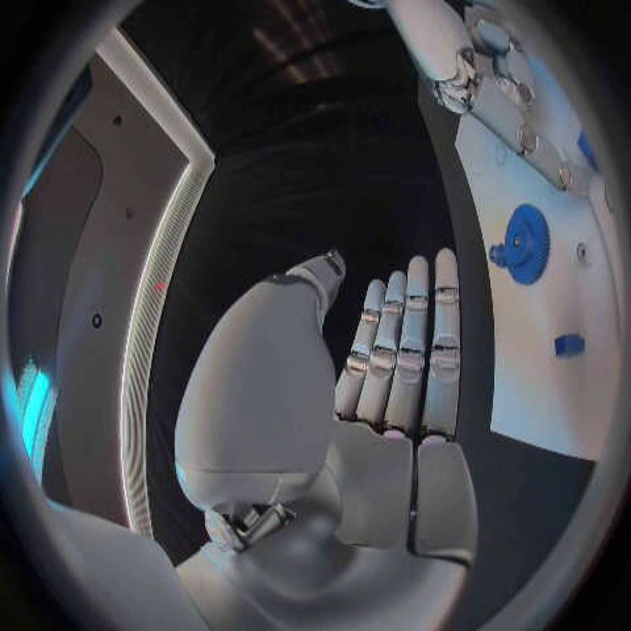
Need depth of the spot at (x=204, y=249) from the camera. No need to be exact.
87 cm
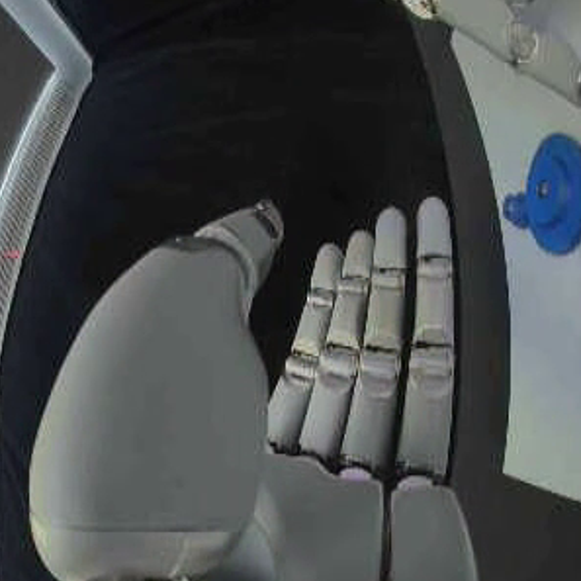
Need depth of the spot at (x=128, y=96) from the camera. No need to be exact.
86 cm
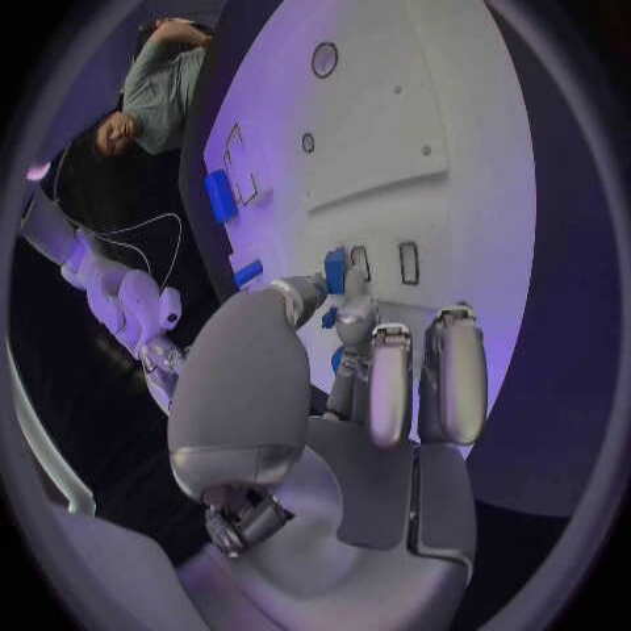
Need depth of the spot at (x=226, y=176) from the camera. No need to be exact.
20 cm
